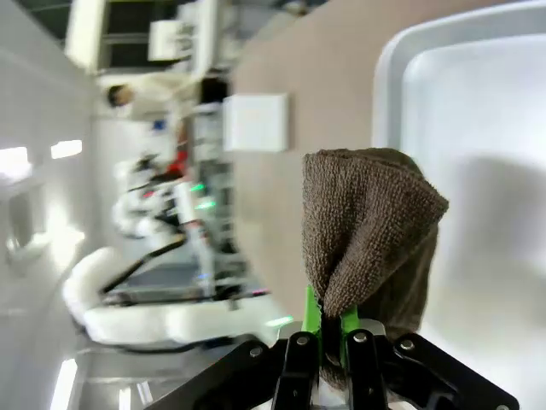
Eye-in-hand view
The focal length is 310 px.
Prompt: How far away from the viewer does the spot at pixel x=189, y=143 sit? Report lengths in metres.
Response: 2.148 m

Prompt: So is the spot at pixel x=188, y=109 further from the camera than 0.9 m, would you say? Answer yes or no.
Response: yes

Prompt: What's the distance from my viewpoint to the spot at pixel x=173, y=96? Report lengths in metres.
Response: 2.043 m

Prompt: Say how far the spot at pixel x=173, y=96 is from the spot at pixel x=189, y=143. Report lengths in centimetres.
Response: 37.0 cm

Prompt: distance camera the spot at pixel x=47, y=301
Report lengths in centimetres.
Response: 256.2 cm

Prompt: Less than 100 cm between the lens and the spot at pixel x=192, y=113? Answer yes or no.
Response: no

